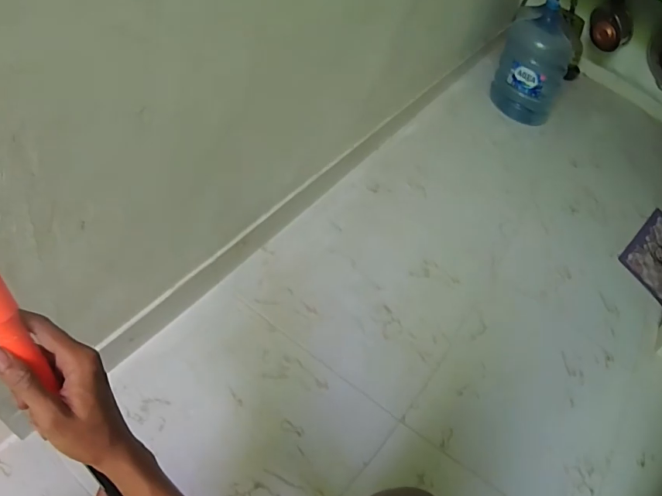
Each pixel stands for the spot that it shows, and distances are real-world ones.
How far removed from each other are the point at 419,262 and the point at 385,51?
1.730 ft

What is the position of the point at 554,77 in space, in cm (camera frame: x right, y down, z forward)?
(90.1, -63.8, 163.4)

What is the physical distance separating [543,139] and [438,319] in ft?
3.288

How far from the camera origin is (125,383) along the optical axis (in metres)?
0.809

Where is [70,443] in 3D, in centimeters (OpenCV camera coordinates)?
(-18.4, 14.7, 29.0)

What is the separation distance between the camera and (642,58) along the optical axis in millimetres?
2086

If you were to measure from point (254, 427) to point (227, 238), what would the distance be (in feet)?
1.284

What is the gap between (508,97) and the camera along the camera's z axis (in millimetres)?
1687

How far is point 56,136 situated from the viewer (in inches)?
18.29

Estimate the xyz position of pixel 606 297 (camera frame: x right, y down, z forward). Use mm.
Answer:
(822, 141, 1232)

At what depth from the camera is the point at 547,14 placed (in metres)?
1.532

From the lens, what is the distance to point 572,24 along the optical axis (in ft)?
6.847

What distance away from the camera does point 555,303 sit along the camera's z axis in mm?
1166

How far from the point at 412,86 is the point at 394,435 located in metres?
1.123

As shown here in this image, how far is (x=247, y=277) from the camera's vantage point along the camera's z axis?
3.433ft

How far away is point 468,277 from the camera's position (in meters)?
1.169
